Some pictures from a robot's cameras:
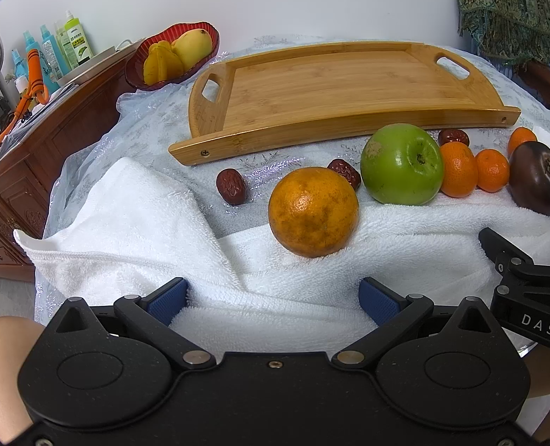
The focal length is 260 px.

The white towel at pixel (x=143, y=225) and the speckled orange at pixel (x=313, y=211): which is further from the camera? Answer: The white towel.
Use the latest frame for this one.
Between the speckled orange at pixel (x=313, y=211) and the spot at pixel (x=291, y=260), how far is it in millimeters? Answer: ~36 millimetres.
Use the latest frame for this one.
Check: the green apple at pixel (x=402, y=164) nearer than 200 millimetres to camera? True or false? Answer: True.
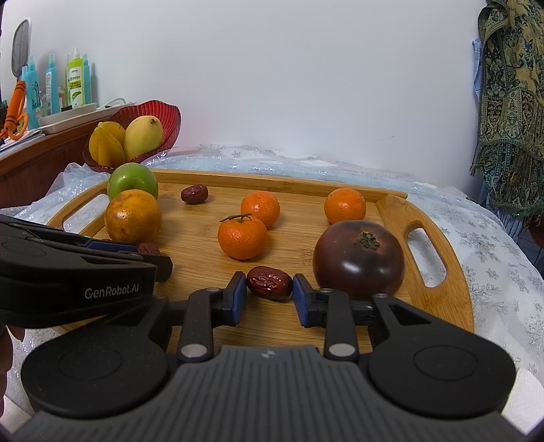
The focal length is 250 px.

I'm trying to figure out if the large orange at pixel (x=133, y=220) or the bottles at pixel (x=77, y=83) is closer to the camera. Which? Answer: The large orange.
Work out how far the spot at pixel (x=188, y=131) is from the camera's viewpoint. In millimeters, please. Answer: ~636 millimetres.
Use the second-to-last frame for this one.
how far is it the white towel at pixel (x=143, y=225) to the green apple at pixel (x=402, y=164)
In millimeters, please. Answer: ~176 millimetres.
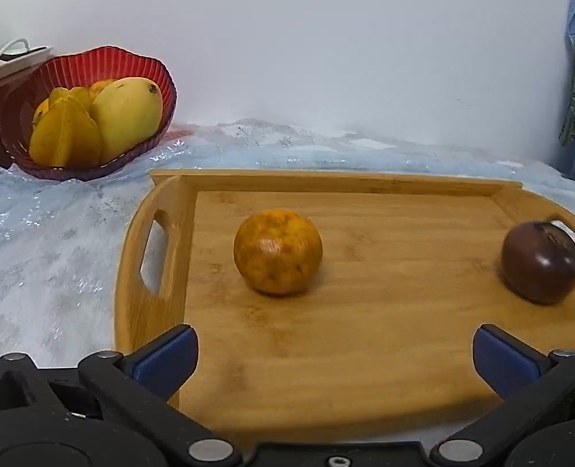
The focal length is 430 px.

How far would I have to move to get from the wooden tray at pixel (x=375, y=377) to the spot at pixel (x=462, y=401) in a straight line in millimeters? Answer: ~50 millimetres.
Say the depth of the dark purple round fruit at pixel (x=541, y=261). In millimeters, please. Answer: ~250 millimetres.
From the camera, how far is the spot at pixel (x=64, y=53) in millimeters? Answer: ~589 millimetres.
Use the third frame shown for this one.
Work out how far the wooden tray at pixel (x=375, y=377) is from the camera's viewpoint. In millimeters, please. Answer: ~212 millimetres.
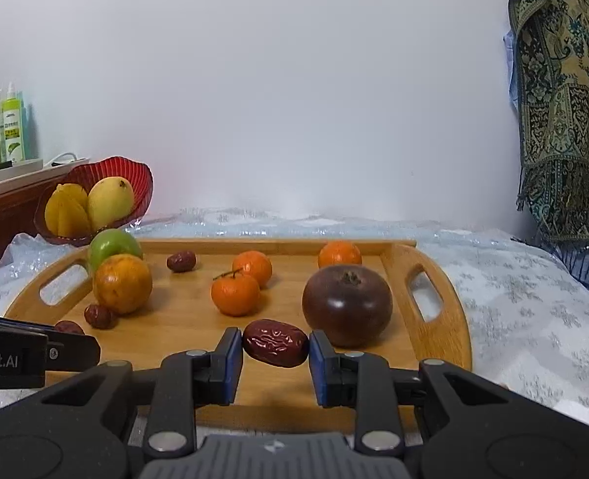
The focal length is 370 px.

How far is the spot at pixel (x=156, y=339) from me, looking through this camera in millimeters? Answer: ~258 millimetres.
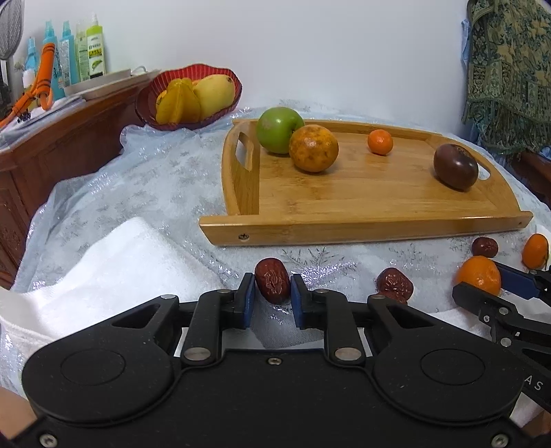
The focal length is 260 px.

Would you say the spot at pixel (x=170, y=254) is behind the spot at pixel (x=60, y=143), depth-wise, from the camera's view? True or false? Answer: False.
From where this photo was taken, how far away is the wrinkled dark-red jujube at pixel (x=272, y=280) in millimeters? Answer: ~151 millimetres.
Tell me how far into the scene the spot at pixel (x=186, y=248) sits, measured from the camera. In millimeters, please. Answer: ~195 millimetres.
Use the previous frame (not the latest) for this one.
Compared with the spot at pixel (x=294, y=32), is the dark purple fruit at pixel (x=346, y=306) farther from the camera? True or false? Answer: False.
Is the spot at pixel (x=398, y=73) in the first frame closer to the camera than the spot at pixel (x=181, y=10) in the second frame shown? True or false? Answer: True.
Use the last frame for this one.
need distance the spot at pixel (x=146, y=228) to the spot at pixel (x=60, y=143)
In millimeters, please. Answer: ~266 millimetres.
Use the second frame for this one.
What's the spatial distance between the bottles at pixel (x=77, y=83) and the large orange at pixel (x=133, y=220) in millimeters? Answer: ~631 millimetres.
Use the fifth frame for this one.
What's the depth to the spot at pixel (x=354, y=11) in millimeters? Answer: ~495 millimetres.
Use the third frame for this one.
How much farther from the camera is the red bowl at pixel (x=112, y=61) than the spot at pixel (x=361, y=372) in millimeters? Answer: ~281 millimetres.
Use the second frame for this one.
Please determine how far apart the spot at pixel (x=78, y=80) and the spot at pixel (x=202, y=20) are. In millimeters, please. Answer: ~375 millimetres.
